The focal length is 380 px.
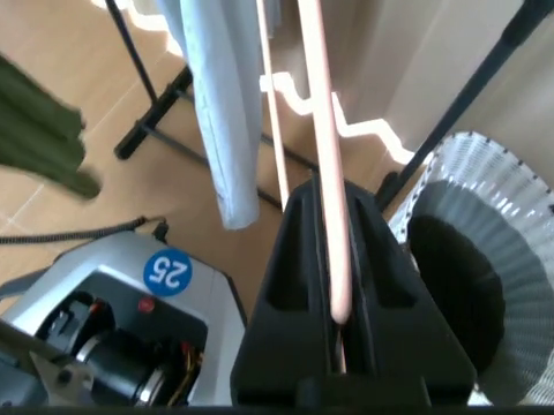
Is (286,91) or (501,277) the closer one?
(501,277)

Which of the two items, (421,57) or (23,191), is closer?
(421,57)

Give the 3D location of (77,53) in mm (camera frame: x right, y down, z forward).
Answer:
(-645, -502, 1266)

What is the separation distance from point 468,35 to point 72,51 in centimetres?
118.7

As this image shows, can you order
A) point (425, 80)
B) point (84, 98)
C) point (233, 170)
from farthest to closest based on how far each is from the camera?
1. point (84, 98)
2. point (425, 80)
3. point (233, 170)

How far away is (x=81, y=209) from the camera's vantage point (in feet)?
3.703

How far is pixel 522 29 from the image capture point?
0.375m

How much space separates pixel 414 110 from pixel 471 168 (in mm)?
320

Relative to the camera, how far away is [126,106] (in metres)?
1.223

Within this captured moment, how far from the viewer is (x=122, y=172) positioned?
1.164 metres

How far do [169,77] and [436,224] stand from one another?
36.02 inches

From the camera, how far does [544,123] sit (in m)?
0.822

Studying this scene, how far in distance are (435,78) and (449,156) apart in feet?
0.795

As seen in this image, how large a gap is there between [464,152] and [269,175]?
0.558m

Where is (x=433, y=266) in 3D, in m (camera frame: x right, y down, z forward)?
(0.390, 0.148, 0.920)

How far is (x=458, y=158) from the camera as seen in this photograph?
29.50 inches

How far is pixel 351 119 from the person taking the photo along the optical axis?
1.176 meters

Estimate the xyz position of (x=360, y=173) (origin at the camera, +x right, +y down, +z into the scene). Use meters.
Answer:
(0.253, -0.103, 1.127)

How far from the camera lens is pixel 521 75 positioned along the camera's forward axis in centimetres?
76.0

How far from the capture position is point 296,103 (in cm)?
117.3

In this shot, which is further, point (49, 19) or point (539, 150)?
point (49, 19)

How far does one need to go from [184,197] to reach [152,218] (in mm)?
106

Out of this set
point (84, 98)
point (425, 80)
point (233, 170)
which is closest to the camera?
point (233, 170)
